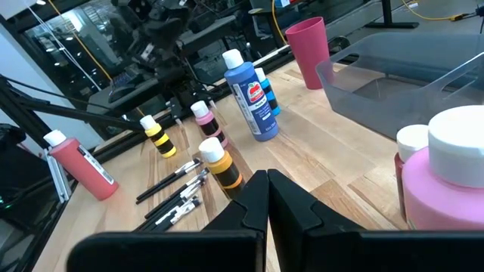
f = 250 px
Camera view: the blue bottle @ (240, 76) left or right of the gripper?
Left
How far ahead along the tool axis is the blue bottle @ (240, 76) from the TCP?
~11.7 in
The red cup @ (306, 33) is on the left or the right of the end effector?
Right
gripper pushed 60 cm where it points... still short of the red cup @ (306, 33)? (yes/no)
No
